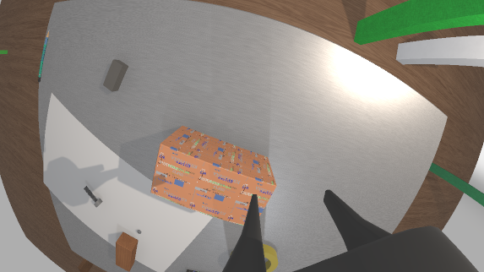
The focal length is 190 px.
the box at (211, 176) horizontal side vs hand	Left.
end effector to the block at (115, 75) axial	17.0 cm.
Euclidean distance to the block at (126, 251) from fingertips	44.3 cm.
EE-frame vertical error the block at (115, 75)	Up by 8.3 cm.
